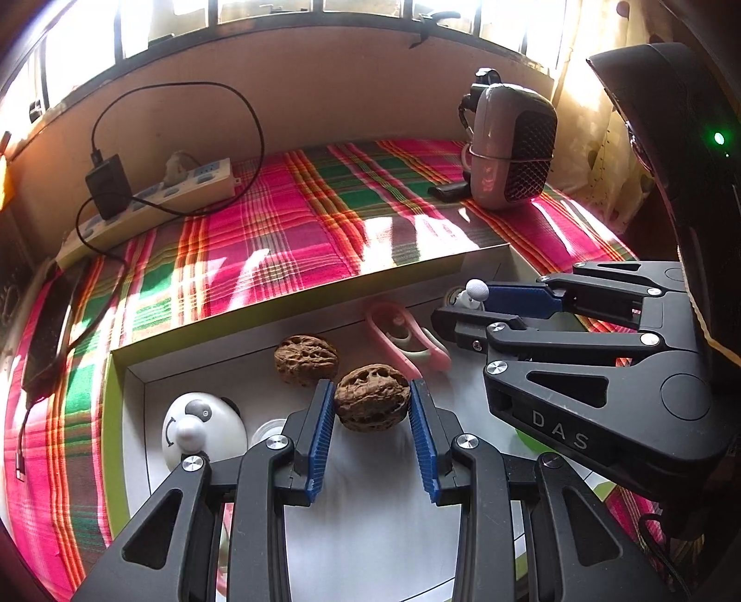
1. If the rule is 'grab the power strip @ (207, 184) unless it is closer to the camera than the pink clip @ (394, 314)', should the power strip @ (207, 184) be grabbed?
yes
2. Adding atmospheric haze in post, where far objects fade toward gray, which of the dark brown walnut @ (304, 358) or the power strip @ (207, 184) would keep more of its original color?
the dark brown walnut
3. Ranked by vertical place in the image, with rank 1 nearest the top edge, which of the power strip @ (207, 184) or the pink clip @ (394, 314) has the higher-numbered rank?
the pink clip
4. Seen from the camera, is the motion right or left when the hand shifts sideways from where the power strip @ (207, 184) is to where the pink clip @ (394, 314) is?
right
5. To move the view from the pink clip @ (394, 314) over to the power strip @ (207, 184), should the frame pan left or right?
left
6. Rotating the picture 90 degrees counterclockwise, which would sit farther left, the dark brown walnut @ (304, 358) or the power strip @ (207, 184)?
the power strip
